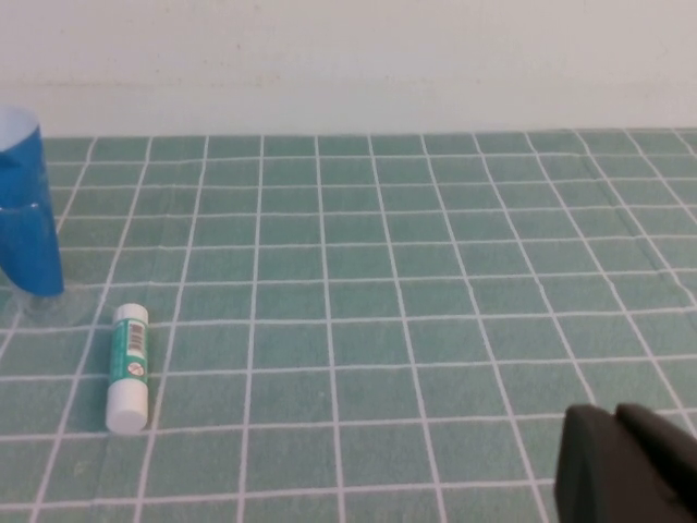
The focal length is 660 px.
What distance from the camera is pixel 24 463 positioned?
320 millimetres

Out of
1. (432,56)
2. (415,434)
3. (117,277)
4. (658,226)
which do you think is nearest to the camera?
(415,434)

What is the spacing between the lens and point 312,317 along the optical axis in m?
0.410

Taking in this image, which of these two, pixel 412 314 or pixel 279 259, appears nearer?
pixel 412 314

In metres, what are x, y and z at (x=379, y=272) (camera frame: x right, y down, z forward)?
(0.027, 0.002, 0.447)

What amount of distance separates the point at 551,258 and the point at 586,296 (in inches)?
1.64

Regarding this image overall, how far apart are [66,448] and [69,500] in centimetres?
3.0

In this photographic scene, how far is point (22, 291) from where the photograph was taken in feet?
1.292

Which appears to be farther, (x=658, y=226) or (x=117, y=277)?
(x=658, y=226)

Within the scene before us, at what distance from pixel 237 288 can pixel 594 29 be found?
0.377 meters

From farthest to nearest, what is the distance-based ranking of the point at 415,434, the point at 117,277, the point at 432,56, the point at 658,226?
the point at 432,56 > the point at 658,226 > the point at 117,277 > the point at 415,434

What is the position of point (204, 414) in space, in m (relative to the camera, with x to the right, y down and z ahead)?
(-0.072, 0.076, 0.348)

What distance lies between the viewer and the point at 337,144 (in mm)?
580

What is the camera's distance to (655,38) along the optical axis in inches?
22.43

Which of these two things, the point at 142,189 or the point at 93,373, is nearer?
the point at 93,373

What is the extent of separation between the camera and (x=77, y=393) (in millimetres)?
355

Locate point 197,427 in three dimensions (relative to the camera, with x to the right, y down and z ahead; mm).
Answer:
(-74, 82, 342)

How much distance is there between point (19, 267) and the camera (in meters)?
0.373

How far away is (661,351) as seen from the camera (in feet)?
1.331

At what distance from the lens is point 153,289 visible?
422mm

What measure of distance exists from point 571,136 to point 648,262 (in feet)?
0.597

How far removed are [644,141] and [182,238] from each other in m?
0.430

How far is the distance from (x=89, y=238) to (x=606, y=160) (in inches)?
17.02
